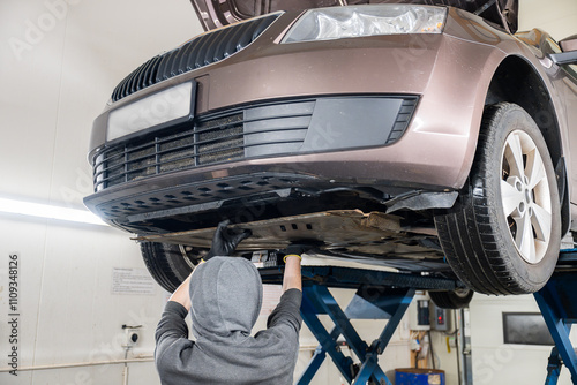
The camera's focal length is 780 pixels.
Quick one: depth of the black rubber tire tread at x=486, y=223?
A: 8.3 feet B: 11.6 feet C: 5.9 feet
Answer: A
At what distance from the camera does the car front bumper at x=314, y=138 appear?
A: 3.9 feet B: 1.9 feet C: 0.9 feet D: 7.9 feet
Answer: D
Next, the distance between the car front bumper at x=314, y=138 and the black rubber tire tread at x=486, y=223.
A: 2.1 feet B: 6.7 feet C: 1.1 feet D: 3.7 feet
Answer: A
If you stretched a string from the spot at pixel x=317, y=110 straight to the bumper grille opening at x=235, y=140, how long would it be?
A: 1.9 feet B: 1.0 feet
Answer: B
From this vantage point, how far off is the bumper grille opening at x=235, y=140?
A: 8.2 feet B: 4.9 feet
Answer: A
